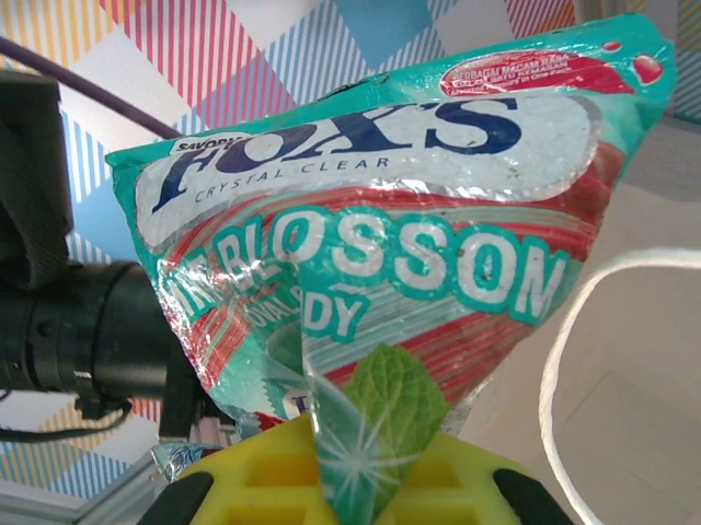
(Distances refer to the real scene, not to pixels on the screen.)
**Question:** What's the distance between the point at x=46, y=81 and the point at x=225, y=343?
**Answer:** 12.5 cm

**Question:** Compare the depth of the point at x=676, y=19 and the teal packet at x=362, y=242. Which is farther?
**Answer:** The point at x=676, y=19

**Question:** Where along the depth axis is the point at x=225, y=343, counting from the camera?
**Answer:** 8.9 cm

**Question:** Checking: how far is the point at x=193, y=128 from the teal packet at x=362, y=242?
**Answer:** 42.1 cm

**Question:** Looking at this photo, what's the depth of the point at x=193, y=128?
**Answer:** 43.0 cm

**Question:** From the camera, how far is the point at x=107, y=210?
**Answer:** 43.1 cm

